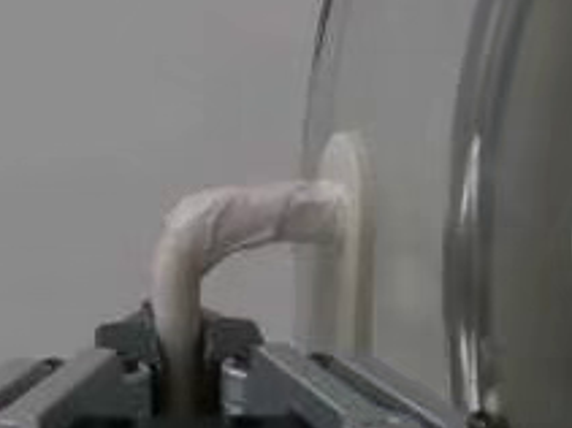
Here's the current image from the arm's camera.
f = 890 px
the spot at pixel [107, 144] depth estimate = 52 cm
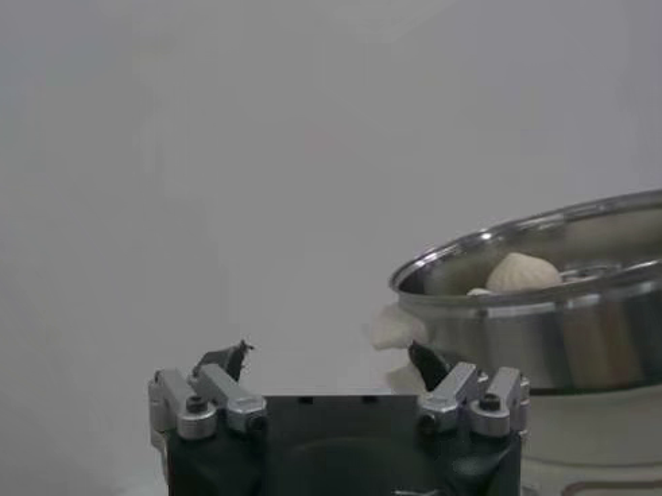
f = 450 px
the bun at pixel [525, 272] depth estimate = 45 cm
